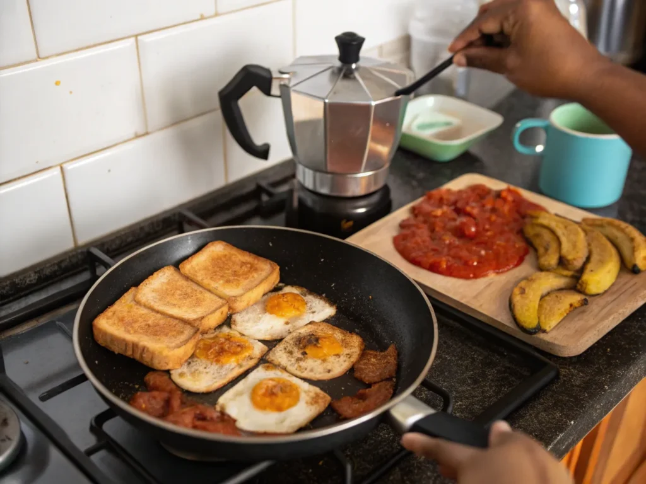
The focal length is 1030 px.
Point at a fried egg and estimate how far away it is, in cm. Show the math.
Location: (272, 402)
Opposite edges: (218, 402), (329, 401)
Span in pixels = √((329 - 218)² + (402 - 401)²) = 111 px
True span ≈ 8.7 cm
Distance = focal length × true span / span in pixels = 1030 × 8.7 / 111 = 80.7 cm
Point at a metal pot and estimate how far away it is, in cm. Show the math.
Location: (329, 115)
Opposite edges: (223, 88), (399, 135)
Span in pixels = √((399 - 223)² + (135 - 88)²) = 182 px
True span ≈ 17.5 cm
Distance = focal length × true span / span in pixels = 1030 × 17.5 / 182 = 99.0 cm
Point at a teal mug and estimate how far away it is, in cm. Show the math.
Location: (579, 157)
Opposite edges: (528, 118), (620, 196)
Span in pixels = √((620 - 528)² + (196 - 118)²) = 121 px
True span ≈ 12.7 cm
Distance = focal length × true span / span in pixels = 1030 × 12.7 / 121 = 108.1 cm
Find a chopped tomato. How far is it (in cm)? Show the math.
Location: (465, 231)
Opposite edges: (393, 241), (543, 209)
Span in pixels = √((543 - 393)² + (241 - 209)²) = 153 px
True span ≈ 15.1 cm
Distance = focal length × true span / span in pixels = 1030 × 15.1 / 153 = 101.7 cm
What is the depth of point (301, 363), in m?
0.849
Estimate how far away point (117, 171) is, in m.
0.975
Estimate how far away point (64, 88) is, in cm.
90.0
